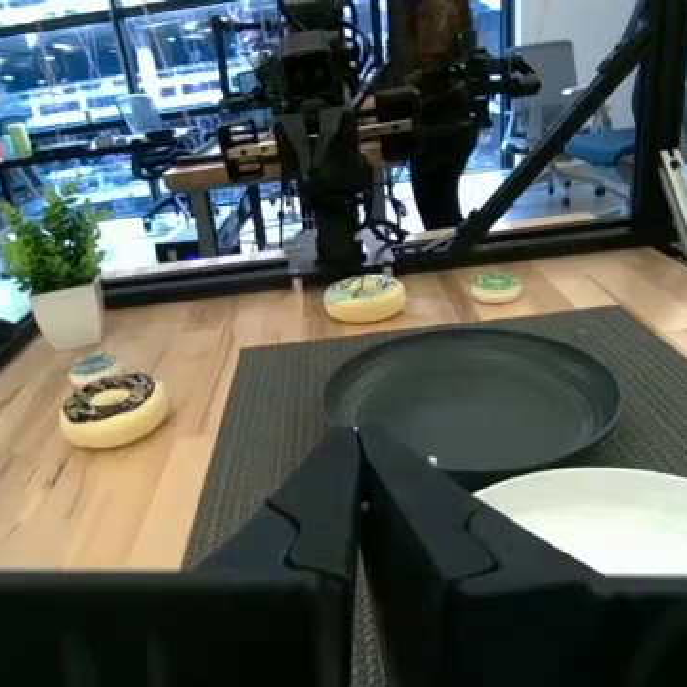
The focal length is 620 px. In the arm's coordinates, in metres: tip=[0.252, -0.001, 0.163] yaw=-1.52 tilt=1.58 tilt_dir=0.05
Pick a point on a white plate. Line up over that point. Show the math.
White plate: pixel (645, 523)
Going straight down, the gripper lands: below the image
Gap right in the image ≈ 0.140 m
Gap up in the image ≈ 0.163 m
Image right, in the arm's axes = (cos(yaw), sin(yaw)) = (cos(-1.52), sin(-1.52)) = (0.051, -0.999)
Image up, in the arm's axes = (-sin(yaw), cos(yaw)) = (0.999, 0.051)
Move = gap right × image right + gap up × image up = 0.140 × (0.051, -0.999) + 0.163 × (0.999, 0.051) = (0.170, -0.132) m
New position = tip + move = (0.252, -0.001) + (0.170, -0.132) = (0.422, -0.133) m
Distance to move = √(0.170² + (-0.132)²) = 0.215 m
Lined up already (within 0.02 m)? 0.215 ≥ 0.02, so no
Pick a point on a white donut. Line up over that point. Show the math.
White donut: pixel (102, 426)
Going straight down, the gripper lands: below the image
Gap right in the image ≈ -0.176 m
Gap up in the image ≈ 0.307 m
Image right, in the arm's axes = (cos(yaw), sin(yaw)) = (cos(-1.52), sin(-1.52)) = (0.051, -0.999)
Image up, in the arm's axes = (-sin(yaw), cos(yaw)) = (0.999, 0.051)
Move = gap right × image right + gap up × image up = -0.176 × (0.051, -0.999) + 0.307 × (0.999, 0.051) = (0.298, 0.191) m
New position = tip + move = (0.252, -0.001) + (0.298, 0.191) = (0.550, 0.190) m
Distance to move = √(0.298² + 0.191²) = 0.354 m
Lined up already (within 0.02 m)? 0.354 ≥ 0.02, so no
